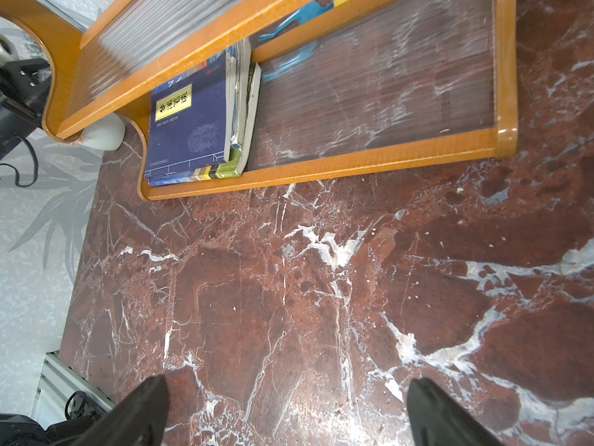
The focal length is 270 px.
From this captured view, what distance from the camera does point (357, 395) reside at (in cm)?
24.2

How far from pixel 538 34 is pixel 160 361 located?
537 millimetres

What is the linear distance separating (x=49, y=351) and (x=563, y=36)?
980 millimetres

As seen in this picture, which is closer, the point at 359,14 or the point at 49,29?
the point at 359,14

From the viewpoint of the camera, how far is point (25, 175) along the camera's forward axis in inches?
23.53

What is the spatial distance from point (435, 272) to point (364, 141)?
137 millimetres

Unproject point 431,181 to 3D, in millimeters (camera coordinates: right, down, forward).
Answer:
(117, -34, 247)

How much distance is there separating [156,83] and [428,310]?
0.291 metres

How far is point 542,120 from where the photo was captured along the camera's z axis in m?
0.215

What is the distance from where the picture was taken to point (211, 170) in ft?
1.167

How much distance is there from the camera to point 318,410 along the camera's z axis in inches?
10.07

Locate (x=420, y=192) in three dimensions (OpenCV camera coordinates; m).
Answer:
(0.109, -0.025, 0.250)

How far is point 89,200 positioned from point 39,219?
0.110 meters

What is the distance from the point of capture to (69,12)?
0.634 meters

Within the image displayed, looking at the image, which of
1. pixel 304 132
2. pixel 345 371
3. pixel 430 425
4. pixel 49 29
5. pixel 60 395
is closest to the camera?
pixel 430 425

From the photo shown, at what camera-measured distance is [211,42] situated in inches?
7.56

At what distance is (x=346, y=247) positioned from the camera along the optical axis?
27.5 centimetres

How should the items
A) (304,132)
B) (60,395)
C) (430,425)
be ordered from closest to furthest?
1. (430,425)
2. (304,132)
3. (60,395)

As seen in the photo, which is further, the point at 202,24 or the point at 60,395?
the point at 60,395

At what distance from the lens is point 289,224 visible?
0.320 meters

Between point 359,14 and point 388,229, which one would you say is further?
point 359,14

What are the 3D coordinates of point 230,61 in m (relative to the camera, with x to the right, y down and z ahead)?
(-0.086, -0.192, 0.354)

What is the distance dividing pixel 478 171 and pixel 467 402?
0.539ft
